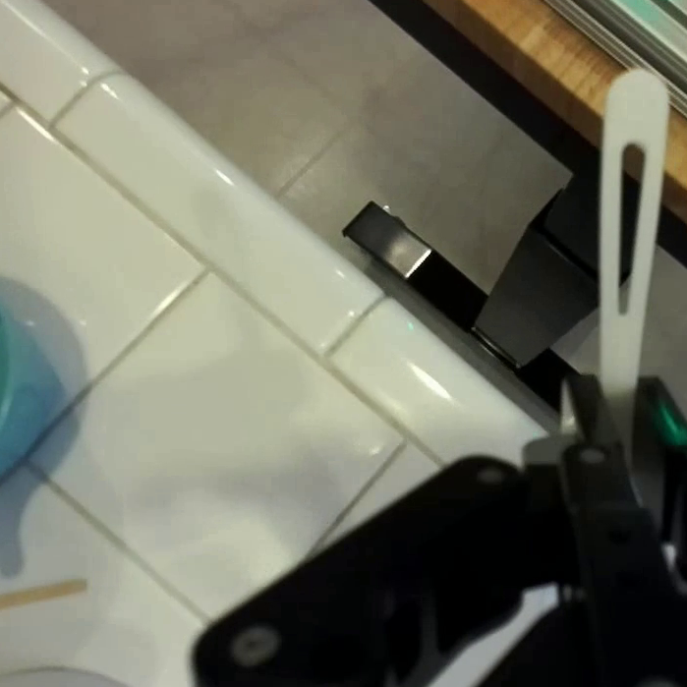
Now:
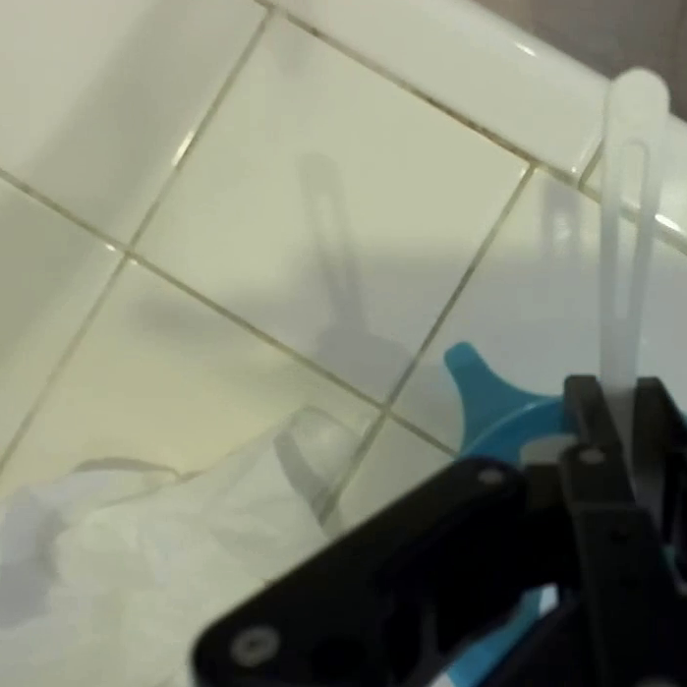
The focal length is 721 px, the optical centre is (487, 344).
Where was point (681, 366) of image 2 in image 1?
[98, 281]
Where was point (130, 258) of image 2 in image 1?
out of view
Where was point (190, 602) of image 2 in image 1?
out of view
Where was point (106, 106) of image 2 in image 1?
out of view
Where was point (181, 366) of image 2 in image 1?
out of view
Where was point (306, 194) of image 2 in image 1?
out of view
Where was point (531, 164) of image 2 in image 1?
[14, 99]
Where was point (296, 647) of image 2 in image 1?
on the gripper
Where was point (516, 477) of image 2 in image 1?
on the gripper
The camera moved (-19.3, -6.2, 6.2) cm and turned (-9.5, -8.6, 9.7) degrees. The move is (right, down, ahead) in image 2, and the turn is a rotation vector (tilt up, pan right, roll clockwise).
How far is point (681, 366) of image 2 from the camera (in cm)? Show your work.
Same point in image 1: (98, 281)
Lens distortion: small
Without the rotation = (98, 281) rotated by (9.5, 8.6, -9.7) degrees = (207, 222)
Parallax in x = 207 - 681 = -474 px
Pixels from centre = 207 - 487 = -280 px
Depth = (focal length * move right - pixels from centre * move ahead) / parallax = (721 * (-19.3) - (-280) * 6.2) / (-474) = (-13915.3 - (-1736)) / (-474) = -12179.3 / (-474) = 25.7 cm
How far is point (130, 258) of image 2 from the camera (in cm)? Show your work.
Same point in image 1: out of view, so can't triangulate
Estimated depth: about 26.7 cm
